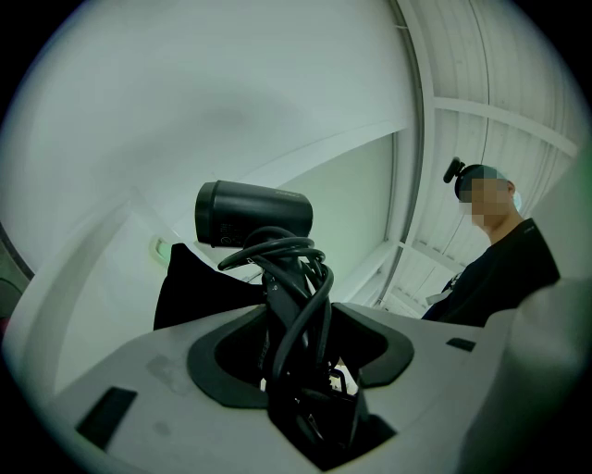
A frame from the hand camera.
Input: Where along the depth axis is pixel x=413, y=157, counting from the camera?
Output: Roughly 107.3 centimeters from the viewpoint.
Input: Depth difference? pixel x=392, y=218 vs. pixel x=286, y=124.
Output: Just about 133.2 centimeters.
Input: How far back from the lens is pixel x=399, y=235?
Output: Estimated at 185.7 centimeters.
Input: I'd like the distance from the camera to pixel x=287, y=108.
Output: Approximately 38.1 centimeters.
Input: closest to cam between pixel x=336, y=179 and pixel x=181, y=237?
Output: Closer: pixel x=181, y=237
